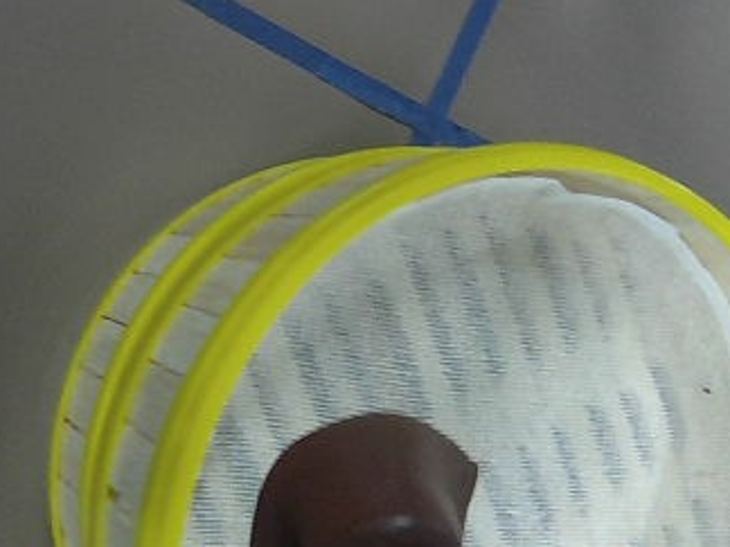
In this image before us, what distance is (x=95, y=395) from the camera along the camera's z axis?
0.318 m

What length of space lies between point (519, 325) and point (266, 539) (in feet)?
0.557

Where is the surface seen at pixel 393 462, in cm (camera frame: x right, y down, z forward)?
(0.4, 2.9, 16.1)

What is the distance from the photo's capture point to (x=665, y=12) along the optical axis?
1.488 feet

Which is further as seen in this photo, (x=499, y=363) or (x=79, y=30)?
(x=79, y=30)

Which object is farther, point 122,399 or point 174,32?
point 174,32

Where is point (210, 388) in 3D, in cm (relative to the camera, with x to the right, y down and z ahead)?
(-3.6, 2.7, 24.4)

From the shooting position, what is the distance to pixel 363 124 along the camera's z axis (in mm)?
396

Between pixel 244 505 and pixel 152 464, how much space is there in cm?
4.4

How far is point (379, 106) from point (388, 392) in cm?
13.7

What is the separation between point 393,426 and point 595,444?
7.10 inches

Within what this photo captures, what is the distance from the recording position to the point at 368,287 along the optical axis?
298 mm

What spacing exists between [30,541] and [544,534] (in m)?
0.171

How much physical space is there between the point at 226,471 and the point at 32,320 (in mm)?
107

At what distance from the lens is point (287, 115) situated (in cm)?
38.3

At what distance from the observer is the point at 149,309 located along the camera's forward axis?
1.006ft

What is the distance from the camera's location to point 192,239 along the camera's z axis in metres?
0.327

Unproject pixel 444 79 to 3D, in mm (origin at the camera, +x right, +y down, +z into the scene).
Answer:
(31, -76, 410)

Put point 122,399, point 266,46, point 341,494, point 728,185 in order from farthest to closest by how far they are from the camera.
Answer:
point 728,185, point 266,46, point 122,399, point 341,494

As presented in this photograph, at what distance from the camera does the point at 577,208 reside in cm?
31.9

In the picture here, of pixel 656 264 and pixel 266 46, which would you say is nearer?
pixel 656 264

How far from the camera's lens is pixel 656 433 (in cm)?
34.6

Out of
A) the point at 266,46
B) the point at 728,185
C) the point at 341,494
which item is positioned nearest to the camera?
the point at 341,494
